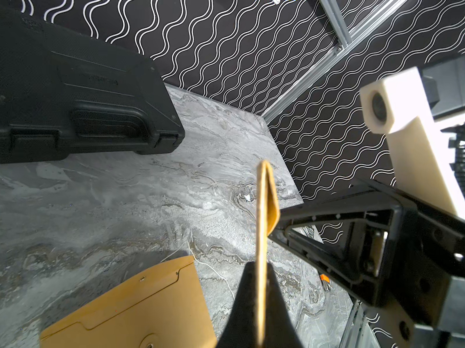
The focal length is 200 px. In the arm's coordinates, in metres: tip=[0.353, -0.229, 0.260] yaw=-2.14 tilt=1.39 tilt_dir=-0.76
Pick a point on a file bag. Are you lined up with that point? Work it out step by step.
File bag: pixel (261, 217)
Where the gripper would land if lowered straight down: (100, 340)
Gap right in the picture ≈ -0.022 m (measured parallel to the ground, though from here the point appears right of the landing spot)
Gap up in the picture ≈ 0.010 m
Picture right, in the arm's axes = (cos(yaw), sin(yaw)) = (cos(-2.14), sin(-2.14)) = (-0.539, -0.842)
Picture up, in the arm's axes = (-sin(yaw), cos(yaw)) = (0.842, -0.539)
Move = gap right × picture right + gap up × picture up = -0.022 × (-0.539, -0.842) + 0.010 × (0.842, -0.539) = (0.020, 0.013) m
Target = tip + move = (0.353, -0.229) + (0.020, 0.013) = (0.373, -0.216) m
Distance to move = √(0.020² + 0.013²) = 0.024 m
Lined up (within 0.02 m)? 0.024 ≥ 0.02, so no
